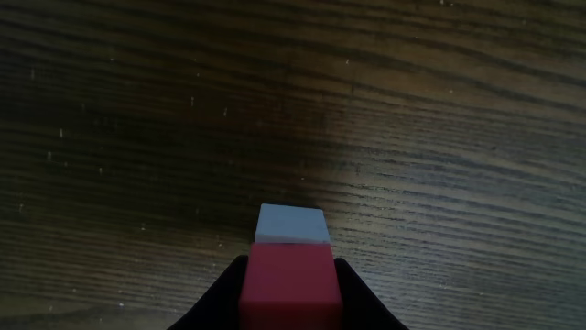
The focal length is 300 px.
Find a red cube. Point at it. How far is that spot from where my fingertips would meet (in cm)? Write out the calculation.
Where the fingertips would meet: at (287, 275), depth ≈ 9.6 cm
Red cube: at (289, 296), depth ≈ 7.4 cm
Ahead = object depth - fingertip depth = 7.4 - 9.6 = -2.2 cm
Right of the fingertips ≈ 0.1 cm
Down from the fingertips ≈ -0.3 cm
Total distance = sqrt(ahead^2 + right^2 + down^2) = sqrt((-2.2)^2 + 0.1^2 + (-0.3)^2) = 2.2 cm
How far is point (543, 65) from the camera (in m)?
0.111
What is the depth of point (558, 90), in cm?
11.3
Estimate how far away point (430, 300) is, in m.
0.137
